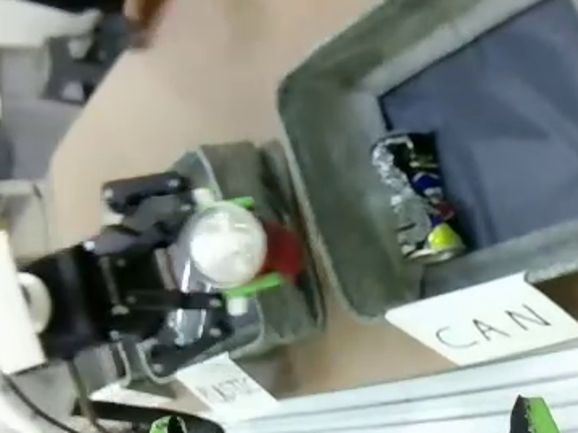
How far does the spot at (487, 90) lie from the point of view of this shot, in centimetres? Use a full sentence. The camera is separated from the spot at (487, 90) by 45.4 cm.
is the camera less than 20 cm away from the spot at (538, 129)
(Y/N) N
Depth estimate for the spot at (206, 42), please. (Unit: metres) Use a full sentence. From the viewpoint of this photo, the spot at (206, 42) is 0.768 m away.
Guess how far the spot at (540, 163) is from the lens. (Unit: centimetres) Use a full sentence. Relative to the camera, the spot at (540, 163) sits at a depth of 42.2 cm.
